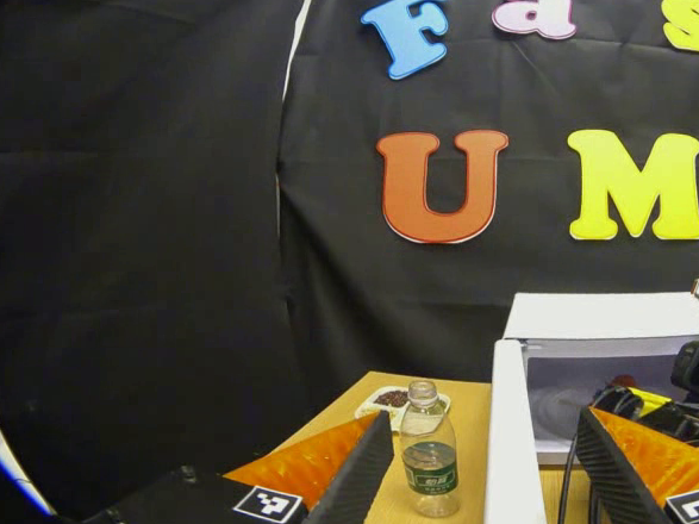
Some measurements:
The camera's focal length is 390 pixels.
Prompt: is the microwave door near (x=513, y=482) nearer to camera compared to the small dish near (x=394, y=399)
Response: Yes.

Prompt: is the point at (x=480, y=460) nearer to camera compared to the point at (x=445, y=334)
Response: Yes.

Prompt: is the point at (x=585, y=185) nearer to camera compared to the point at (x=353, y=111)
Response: Yes.

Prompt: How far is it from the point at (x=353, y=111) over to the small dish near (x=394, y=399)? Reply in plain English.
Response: The distance of the point at (x=353, y=111) from the small dish near (x=394, y=399) is about 76.8 cm.

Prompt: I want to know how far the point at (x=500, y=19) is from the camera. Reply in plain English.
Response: The camera's distance to the point at (x=500, y=19) comes out to 74.7 cm.

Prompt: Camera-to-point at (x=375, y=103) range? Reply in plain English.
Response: The distance between the lens and the point at (x=375, y=103) is 89.8 cm.

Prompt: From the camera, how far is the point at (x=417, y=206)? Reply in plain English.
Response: The scene depth at the point at (x=417, y=206) is 86.6 cm.

